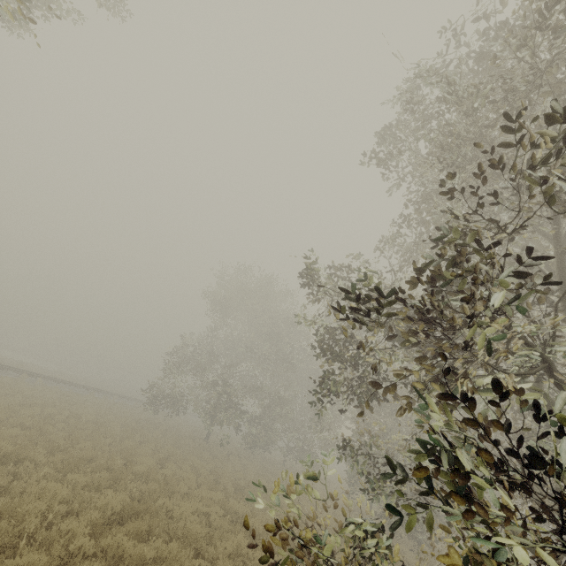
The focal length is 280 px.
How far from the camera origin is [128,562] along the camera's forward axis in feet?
20.1

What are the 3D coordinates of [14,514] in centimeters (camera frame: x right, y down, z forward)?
(-538, 463, 567)

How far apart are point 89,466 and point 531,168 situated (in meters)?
14.6

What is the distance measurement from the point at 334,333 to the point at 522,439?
681 cm

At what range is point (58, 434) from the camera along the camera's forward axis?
12672 millimetres

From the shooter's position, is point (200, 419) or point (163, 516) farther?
point (200, 419)

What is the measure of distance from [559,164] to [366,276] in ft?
6.97

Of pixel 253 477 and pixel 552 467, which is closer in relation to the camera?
pixel 552 467

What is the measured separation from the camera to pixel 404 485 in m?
7.39

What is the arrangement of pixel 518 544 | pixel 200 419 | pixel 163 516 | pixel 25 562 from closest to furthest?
pixel 518 544, pixel 25 562, pixel 163 516, pixel 200 419

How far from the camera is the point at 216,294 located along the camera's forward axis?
2717 centimetres

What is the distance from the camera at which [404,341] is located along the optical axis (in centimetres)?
378

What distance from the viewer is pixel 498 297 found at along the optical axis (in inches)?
79.1

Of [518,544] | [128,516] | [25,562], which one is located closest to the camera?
[518,544]

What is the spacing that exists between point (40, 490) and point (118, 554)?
3383 millimetres

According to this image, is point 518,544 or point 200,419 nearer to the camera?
point 518,544

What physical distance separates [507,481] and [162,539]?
326 inches

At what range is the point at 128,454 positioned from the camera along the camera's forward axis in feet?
41.7

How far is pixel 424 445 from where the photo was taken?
248 cm

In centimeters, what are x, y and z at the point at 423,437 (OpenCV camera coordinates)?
(784, 864, 1584)

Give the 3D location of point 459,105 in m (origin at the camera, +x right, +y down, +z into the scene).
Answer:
(3.44, -3.46, 5.52)
